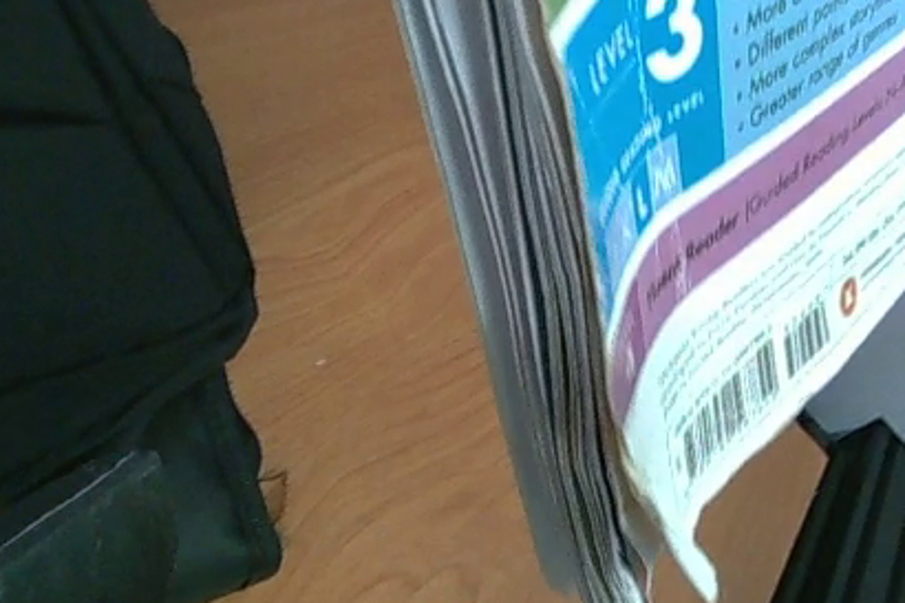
1. In gripper-forward terms, how far away is the bag seen at (60, 270) from the tips?
A) 0.16 m
B) 0.06 m
C) 0.10 m
A
2. Relative to the hand, does the bag seen at (60, 270) fall on the left or right?
A) left
B) right
A
